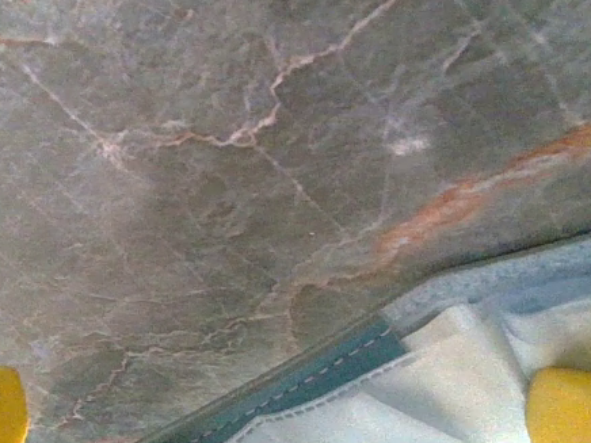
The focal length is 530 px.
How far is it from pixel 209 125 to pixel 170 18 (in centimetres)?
1.7

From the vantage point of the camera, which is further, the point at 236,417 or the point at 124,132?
the point at 236,417

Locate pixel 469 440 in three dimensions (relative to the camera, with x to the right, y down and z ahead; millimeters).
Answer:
(36, 45, 112)

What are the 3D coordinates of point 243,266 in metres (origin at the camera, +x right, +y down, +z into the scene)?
(-0.010, 0.008, 0.101)

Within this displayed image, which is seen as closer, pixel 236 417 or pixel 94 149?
pixel 94 149

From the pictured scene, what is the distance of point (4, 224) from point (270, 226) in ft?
0.204

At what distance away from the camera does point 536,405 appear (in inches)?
3.74

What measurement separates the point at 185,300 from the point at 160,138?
0.040m

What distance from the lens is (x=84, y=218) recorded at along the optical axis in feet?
0.342

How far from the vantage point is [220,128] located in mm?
82

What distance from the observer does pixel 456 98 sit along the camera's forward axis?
0.069 m

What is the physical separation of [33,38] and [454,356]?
0.296ft

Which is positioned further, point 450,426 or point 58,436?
point 58,436

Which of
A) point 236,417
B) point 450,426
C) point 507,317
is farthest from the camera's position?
point 236,417

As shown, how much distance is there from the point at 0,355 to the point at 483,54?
15.2 cm

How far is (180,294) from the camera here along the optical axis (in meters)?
0.111

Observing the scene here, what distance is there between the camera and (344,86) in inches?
2.84

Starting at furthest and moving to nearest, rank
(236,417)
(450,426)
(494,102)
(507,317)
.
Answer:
(236,417)
(450,426)
(507,317)
(494,102)

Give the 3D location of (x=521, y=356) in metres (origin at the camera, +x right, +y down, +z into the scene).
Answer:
(0.039, 0.023, 0.094)

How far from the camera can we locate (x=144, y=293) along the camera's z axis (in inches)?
4.50

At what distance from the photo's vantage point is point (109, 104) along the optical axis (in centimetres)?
8.5

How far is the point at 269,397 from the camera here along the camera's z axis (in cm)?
12.4
